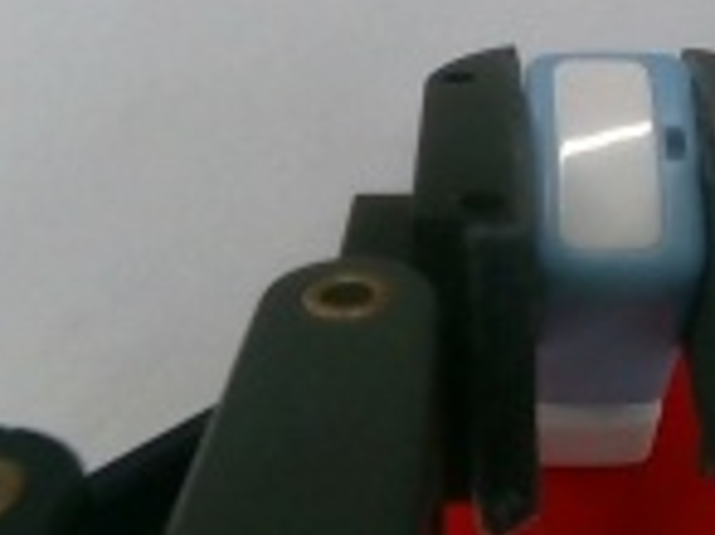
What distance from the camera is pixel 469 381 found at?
0.083 metres

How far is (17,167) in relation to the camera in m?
0.176

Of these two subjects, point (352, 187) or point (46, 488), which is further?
point (352, 187)

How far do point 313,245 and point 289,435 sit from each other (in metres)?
0.098

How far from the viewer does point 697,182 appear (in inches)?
3.66

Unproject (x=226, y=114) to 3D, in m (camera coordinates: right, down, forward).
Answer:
(-0.020, -0.025, 0.175)

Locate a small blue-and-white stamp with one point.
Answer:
(610, 177)

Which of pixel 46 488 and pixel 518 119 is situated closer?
pixel 46 488

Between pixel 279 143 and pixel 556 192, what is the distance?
0.273 feet

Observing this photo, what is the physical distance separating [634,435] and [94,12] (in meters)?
0.121

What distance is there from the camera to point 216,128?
0.174 metres

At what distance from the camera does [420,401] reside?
0.216 feet

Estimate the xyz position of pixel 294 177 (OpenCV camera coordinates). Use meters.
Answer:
(-0.009, -0.014, 0.167)

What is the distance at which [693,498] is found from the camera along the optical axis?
0.401ft

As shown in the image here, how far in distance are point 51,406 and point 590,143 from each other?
92 mm

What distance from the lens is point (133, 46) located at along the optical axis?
0.184 meters

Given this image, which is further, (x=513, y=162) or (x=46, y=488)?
(x=513, y=162)

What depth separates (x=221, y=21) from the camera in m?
0.184
